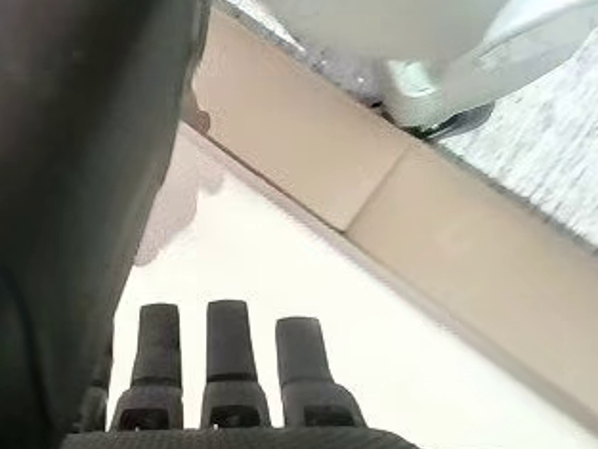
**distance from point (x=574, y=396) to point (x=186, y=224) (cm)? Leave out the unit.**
25.5

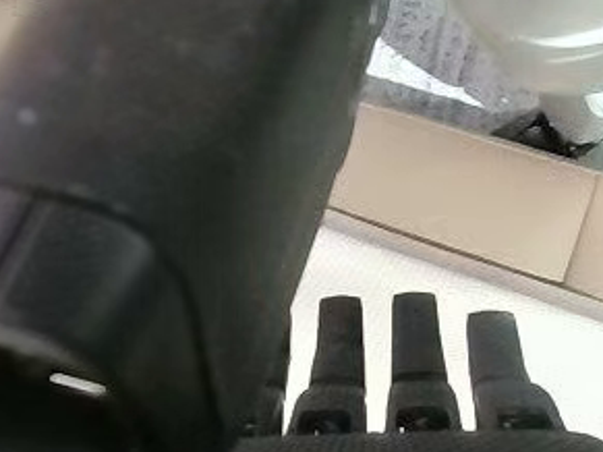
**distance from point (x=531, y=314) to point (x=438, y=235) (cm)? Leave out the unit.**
8.2

